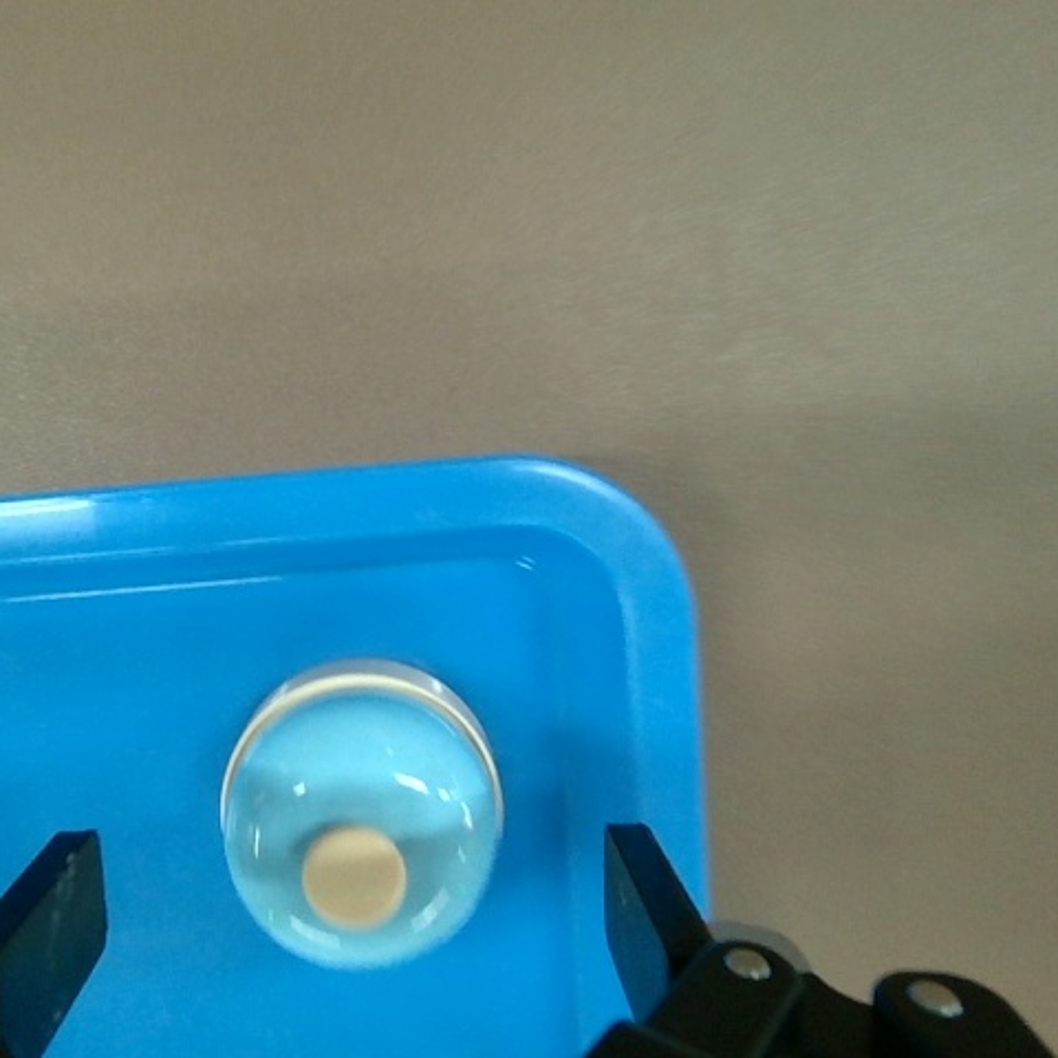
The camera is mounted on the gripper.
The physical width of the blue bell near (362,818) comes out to 5.8cm.
